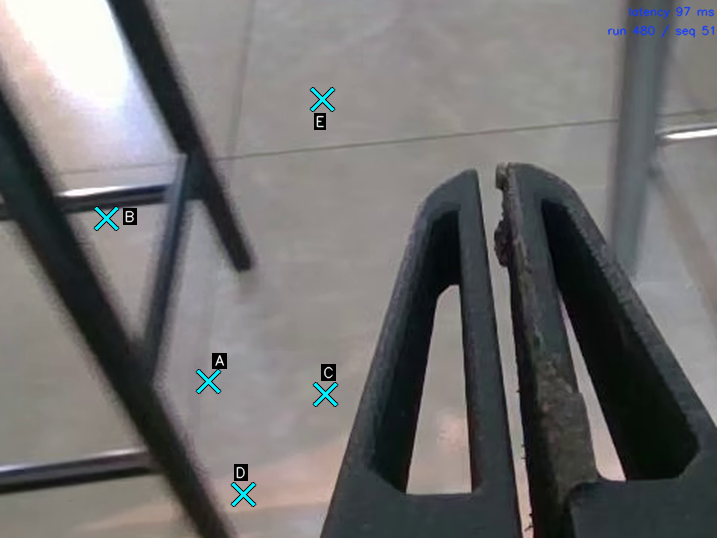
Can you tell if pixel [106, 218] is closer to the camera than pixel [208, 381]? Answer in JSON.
{"answer": false}

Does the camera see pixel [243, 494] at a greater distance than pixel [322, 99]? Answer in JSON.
{"answer": false}

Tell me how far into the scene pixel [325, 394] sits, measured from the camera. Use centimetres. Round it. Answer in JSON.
{"answer_cm": 95}

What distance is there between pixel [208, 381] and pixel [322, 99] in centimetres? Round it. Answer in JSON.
{"answer_cm": 49}

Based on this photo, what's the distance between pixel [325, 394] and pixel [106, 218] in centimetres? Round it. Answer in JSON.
{"answer_cm": 40}

